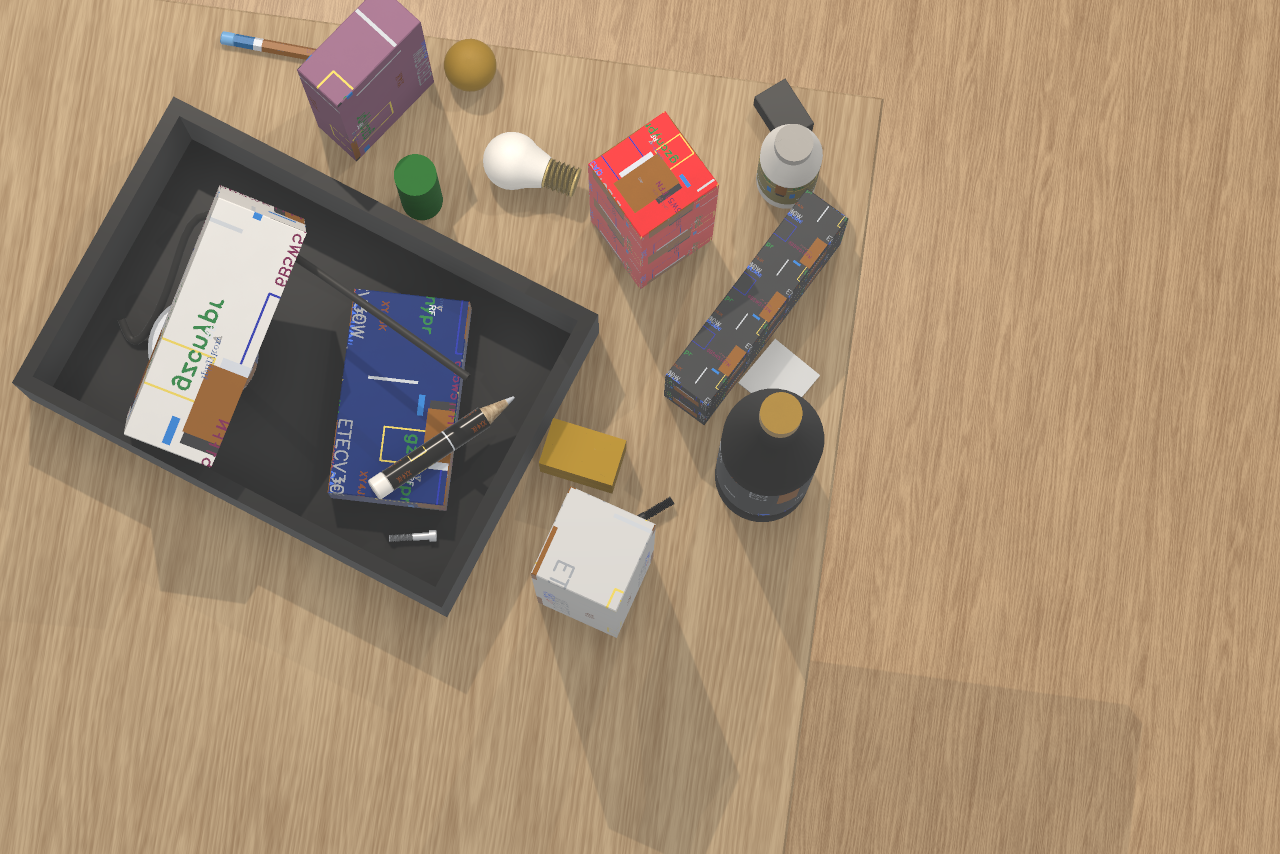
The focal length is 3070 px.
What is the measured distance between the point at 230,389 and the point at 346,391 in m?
0.131

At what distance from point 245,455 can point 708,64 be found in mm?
1097

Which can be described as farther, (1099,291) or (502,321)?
(1099,291)

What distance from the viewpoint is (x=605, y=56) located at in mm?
3390

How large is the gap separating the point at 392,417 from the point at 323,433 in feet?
0.219

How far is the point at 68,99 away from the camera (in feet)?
8.223

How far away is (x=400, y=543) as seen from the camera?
2446mm

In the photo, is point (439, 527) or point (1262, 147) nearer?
point (439, 527)

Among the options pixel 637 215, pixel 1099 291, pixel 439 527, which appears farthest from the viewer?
pixel 1099 291

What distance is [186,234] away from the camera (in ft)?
7.923

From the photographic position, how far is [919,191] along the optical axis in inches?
132.57

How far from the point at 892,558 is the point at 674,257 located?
36.43 inches

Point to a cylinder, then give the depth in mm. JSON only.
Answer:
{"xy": [418, 187], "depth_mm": 2409}

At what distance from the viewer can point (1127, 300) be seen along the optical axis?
3.349 m

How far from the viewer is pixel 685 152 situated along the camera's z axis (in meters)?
2.309

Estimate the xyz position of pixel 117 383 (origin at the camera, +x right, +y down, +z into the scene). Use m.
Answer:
(-0.420, -0.035, 2.465)

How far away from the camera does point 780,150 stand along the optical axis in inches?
93.73

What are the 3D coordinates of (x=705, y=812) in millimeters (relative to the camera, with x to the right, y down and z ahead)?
(52, 304, 2416)

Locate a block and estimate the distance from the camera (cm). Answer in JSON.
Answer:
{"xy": [781, 107], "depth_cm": 248.1}
